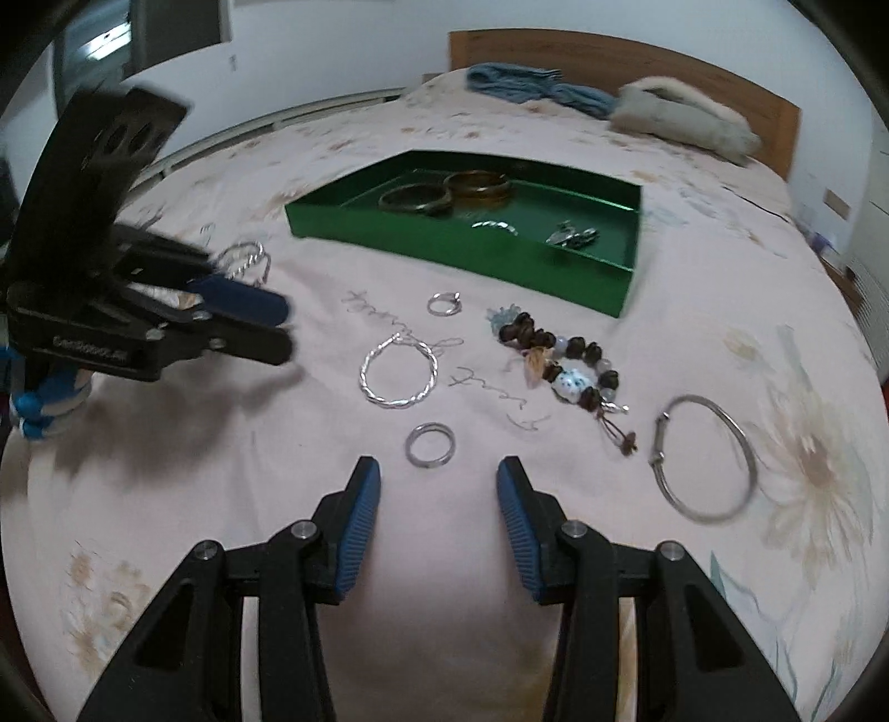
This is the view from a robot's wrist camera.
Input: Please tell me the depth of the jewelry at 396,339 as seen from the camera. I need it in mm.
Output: 178 millimeters
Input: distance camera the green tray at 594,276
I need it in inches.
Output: 6.9 inches
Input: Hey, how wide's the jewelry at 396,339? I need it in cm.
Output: 4.0 centimeters
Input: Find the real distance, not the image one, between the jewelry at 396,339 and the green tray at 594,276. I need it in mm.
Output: 117 millimeters
